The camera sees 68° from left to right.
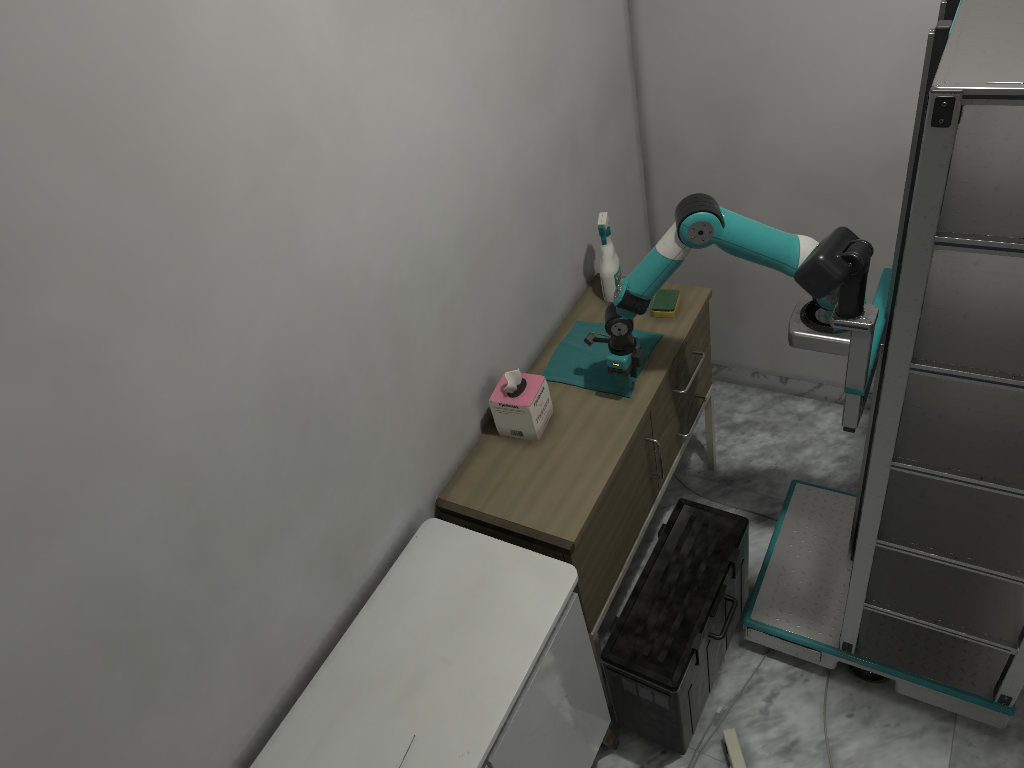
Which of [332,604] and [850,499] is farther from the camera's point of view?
[850,499]

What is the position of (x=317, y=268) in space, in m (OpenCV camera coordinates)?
(-0.347, -0.206, 1.353)

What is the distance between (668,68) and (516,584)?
161.1cm

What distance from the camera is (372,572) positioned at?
5.496 ft

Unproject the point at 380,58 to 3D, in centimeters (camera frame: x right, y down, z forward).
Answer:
(-24.1, -59.5, 138.7)

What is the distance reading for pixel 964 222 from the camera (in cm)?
116.4

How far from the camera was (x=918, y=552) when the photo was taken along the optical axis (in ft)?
5.353

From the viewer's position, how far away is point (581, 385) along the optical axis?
201.9 cm

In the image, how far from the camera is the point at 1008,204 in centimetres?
117.5

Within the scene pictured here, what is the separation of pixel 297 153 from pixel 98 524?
0.654 m

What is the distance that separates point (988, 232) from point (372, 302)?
105.6cm

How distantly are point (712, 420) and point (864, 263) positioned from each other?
4.263ft

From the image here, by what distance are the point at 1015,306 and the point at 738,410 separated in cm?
155.2

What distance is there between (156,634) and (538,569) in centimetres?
73.6

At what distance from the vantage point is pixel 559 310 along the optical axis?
7.299 feet

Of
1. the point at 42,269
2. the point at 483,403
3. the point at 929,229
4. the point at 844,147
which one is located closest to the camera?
the point at 42,269

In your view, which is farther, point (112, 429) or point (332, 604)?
point (332, 604)

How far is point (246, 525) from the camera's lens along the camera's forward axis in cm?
132.6

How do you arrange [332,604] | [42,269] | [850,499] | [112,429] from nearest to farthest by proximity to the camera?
[42,269], [112,429], [332,604], [850,499]

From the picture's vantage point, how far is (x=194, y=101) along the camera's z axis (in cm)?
108.2

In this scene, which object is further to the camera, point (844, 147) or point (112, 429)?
point (844, 147)

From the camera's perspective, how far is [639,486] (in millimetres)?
2016

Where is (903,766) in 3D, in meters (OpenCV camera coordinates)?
(0.988, 0.965, 1.913)
